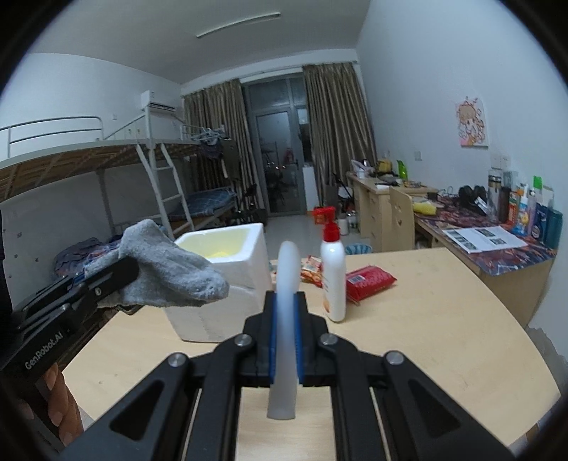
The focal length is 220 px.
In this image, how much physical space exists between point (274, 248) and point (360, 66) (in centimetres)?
319.8

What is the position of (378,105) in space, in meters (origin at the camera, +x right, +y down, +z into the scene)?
(1.268, -1.836, 2.324)

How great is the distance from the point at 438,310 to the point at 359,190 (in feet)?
7.060

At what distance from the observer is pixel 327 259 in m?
0.318

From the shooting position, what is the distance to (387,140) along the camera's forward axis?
7.819 feet

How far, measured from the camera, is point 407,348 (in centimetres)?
25.7

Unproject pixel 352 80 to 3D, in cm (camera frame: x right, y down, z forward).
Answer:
(108.6, -257.3, 265.1)

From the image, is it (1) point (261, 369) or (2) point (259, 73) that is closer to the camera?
(1) point (261, 369)

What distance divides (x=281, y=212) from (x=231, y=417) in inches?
150.52

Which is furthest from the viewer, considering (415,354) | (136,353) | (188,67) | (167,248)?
(188,67)

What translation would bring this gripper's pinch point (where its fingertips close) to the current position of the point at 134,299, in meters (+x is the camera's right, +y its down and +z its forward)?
(-0.113, 0.006, 0.000)

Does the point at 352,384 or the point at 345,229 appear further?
the point at 345,229

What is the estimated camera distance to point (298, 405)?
210 mm

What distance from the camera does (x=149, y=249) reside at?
15.3 cm

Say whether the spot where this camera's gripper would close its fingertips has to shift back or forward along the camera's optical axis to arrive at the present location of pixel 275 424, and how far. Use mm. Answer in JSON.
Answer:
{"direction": "forward", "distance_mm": 57}

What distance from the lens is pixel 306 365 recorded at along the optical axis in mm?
67

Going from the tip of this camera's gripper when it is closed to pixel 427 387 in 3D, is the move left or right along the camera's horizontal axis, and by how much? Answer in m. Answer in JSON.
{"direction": "right", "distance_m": 0.044}

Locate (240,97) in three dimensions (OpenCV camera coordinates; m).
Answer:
(-0.731, -2.399, 3.012)

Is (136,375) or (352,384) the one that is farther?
(136,375)

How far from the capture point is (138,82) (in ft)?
6.565

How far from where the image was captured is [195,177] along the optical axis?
362.0 centimetres

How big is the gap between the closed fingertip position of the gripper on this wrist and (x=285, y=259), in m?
0.027

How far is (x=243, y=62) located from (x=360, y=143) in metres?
2.453

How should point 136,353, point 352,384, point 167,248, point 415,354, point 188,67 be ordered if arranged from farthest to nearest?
point 188,67, point 136,353, point 415,354, point 167,248, point 352,384

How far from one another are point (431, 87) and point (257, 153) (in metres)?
2.914

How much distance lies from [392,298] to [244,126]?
11.704 ft

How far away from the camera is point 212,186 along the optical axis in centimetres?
364.0
